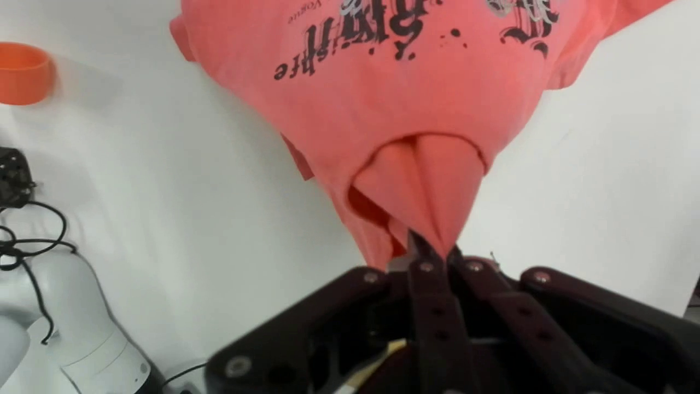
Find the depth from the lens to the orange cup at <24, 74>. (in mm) approx. 360 mm
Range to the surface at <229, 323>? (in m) approx. 0.534 m
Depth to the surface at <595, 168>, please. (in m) approx. 0.409 m
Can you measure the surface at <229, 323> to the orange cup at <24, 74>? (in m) approx. 0.352 m
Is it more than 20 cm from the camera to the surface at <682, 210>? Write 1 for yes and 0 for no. 1
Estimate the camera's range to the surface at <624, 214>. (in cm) approx. 42.9 cm
